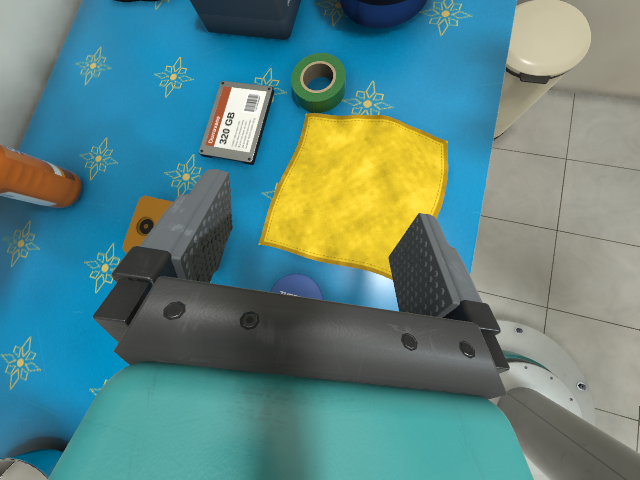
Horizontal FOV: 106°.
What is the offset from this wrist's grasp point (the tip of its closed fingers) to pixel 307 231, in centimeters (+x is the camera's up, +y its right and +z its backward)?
(-0.1, -1.4, -13.2)

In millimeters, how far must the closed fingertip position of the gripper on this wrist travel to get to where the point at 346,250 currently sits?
130

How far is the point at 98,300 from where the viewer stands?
0.929 feet

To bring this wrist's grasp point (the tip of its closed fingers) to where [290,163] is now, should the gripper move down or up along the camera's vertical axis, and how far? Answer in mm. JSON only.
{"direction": "up", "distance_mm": 78}

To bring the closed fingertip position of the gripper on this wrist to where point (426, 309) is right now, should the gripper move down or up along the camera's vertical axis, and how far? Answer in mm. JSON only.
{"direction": "down", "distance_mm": 40}

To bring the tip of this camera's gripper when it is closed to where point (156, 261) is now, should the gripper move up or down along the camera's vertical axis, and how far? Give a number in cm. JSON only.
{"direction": "down", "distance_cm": 1.7}

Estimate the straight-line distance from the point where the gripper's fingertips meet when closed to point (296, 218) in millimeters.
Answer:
140

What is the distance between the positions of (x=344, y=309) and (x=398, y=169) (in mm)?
232

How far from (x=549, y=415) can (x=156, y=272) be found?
93.1cm

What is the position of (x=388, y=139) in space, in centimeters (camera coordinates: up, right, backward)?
(11.3, 7.7, -27.0)

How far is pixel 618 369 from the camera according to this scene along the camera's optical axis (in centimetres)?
84.1

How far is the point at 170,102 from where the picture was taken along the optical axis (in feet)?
1.031

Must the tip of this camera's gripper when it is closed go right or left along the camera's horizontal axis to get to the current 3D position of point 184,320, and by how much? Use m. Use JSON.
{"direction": "left", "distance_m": 0.032}

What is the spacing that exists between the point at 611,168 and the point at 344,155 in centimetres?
131.4

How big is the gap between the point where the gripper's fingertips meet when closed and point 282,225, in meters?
0.145

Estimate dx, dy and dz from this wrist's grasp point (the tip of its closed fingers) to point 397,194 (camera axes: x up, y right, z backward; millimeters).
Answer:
(38, 83, -128)

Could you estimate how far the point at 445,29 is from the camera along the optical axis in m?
0.284

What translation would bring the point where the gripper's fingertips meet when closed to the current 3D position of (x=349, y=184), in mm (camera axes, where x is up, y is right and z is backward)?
(51, 32, -135)

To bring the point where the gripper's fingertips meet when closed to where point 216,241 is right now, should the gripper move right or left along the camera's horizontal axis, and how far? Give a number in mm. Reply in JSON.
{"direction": "left", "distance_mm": 48}

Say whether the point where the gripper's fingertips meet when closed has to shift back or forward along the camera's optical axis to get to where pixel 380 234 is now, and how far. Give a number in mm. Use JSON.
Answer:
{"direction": "forward", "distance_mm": 124}
